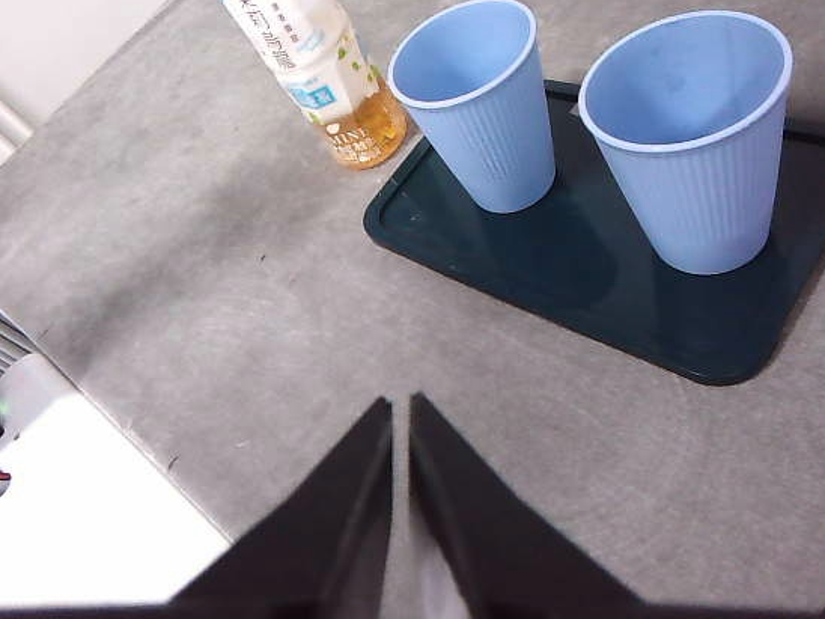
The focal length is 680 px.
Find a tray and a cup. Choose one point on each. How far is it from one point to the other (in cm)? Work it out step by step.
Tray: at (571, 258), depth ≈ 38.7 cm
Cup: at (467, 73), depth ≈ 40.8 cm
Offset in the image plane ≈ 12.5 cm
Depth offset = 40.8 - 38.7 = 2.1 cm
Straight-line distance = sqrt(offset in the image plane^2 + depth offset^2) = sqrt(12.5^2 + 2.1^2) = 12.7 cm
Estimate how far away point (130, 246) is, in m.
0.590
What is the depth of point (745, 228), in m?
0.315
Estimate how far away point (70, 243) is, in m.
0.633
